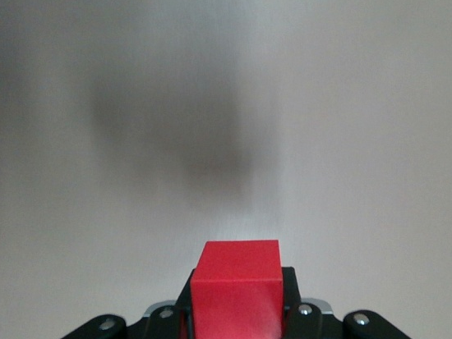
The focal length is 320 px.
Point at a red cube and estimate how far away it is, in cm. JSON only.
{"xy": [237, 288], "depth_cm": 11.6}
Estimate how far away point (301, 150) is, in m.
0.26
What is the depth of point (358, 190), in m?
0.27
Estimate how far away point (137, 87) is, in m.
0.24
